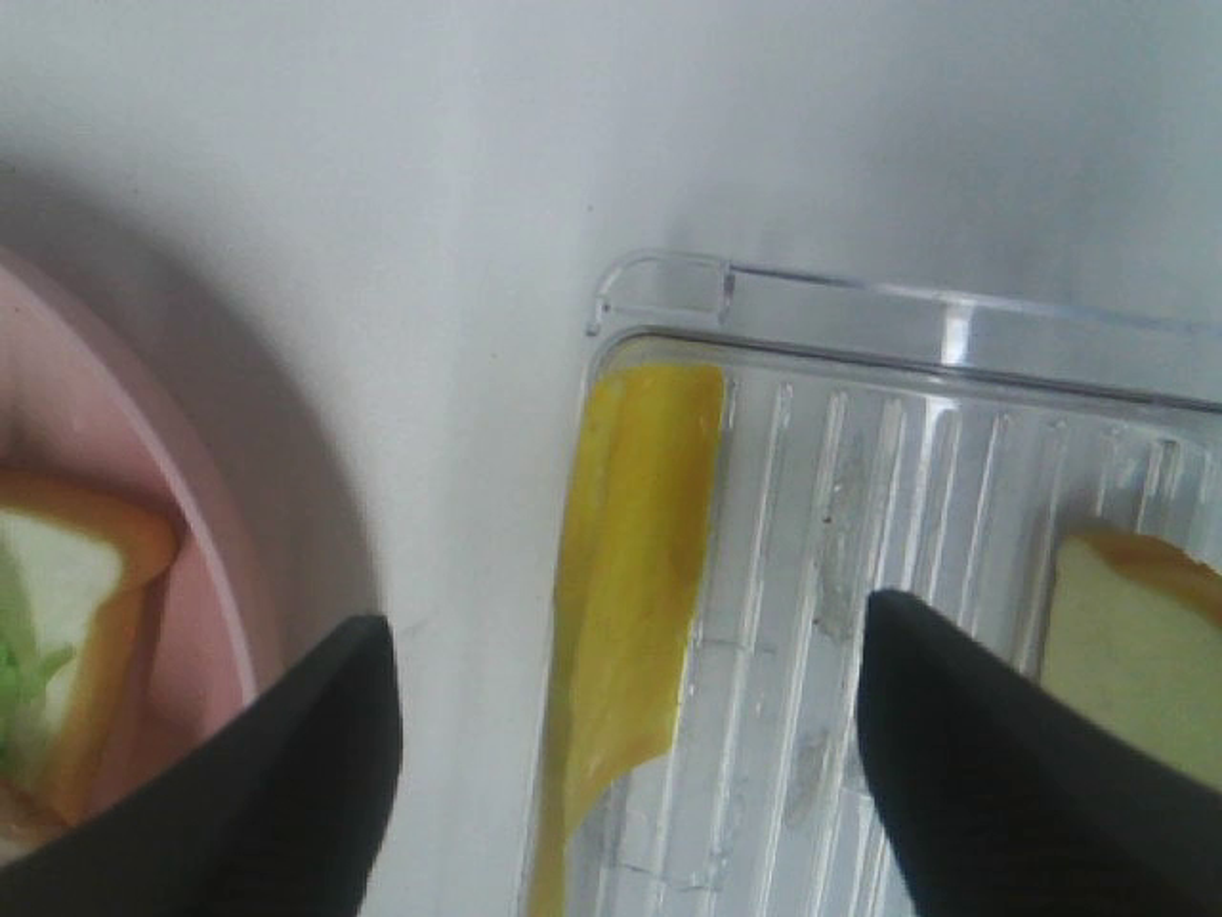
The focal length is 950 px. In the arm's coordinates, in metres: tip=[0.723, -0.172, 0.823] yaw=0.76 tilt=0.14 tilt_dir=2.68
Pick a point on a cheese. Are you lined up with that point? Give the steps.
Cheese: at (631, 554)
Where the gripper would land: (620, 504)
Error right in the image ≈ 0.002 m
Error up in the image ≈ -0.010 m
Image right, in the arm's axes = (cos(yaw), sin(yaw)) = (cos(0.76), sin(0.76)) = (0.725, 0.689)
Image up, in the arm's axes = (-sin(yaw), cos(yaw)) = (-0.689, 0.725)
Move = error right × image right + error up × image up = 0.002 × (0.725, 0.689) + (-0.010) × (-0.689, 0.725) = (0.008, -0.006) m
Target = tip + move = (0.723, -0.172) + (0.008, -0.006) = (0.731, -0.178) m
Distance to move = √(0.008² + (-0.006)²) = 0.010 m
Lined up (within 0.02 m)? 0.010 < 0.02, so yes
